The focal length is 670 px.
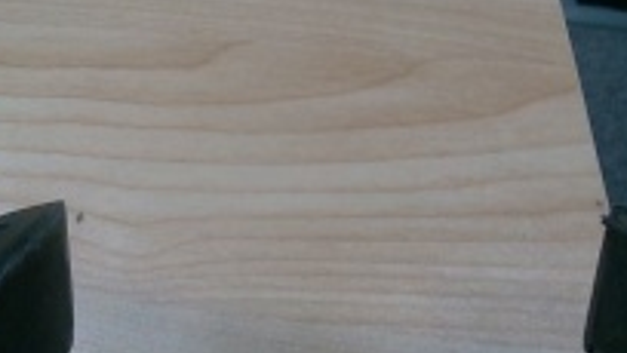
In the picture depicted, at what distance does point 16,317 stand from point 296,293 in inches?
2.72

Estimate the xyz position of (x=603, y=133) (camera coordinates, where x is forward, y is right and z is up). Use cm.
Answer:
(103.7, 43.1, 6.3)

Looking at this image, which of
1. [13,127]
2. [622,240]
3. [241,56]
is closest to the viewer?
[622,240]

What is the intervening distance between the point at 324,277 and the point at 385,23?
90 millimetres

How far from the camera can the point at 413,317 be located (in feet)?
0.442

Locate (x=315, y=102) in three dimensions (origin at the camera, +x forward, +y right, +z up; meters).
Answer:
(0.175, 0.000, 0.019)

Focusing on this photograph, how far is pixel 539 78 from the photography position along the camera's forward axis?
0.610ft

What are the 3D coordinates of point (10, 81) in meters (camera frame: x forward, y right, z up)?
(0.175, -0.081, 0.026)

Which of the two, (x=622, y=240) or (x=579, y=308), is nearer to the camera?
(x=622, y=240)

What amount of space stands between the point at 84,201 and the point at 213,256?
0.111 ft

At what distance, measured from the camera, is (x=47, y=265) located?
0.085 m

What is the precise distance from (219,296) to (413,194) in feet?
0.168

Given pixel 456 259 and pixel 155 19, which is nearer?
pixel 456 259

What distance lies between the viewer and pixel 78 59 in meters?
0.182

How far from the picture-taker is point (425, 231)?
149 mm

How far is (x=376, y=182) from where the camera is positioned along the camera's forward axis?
0.519 feet

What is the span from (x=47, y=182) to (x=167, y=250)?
0.036 m

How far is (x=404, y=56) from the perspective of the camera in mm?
189

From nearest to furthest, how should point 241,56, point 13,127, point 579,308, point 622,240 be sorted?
1. point 622,240
2. point 579,308
3. point 13,127
4. point 241,56

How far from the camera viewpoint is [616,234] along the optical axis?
0.300ft

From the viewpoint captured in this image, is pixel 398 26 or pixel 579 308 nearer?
pixel 579 308

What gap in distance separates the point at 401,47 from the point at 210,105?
0.057 m

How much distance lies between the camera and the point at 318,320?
133mm
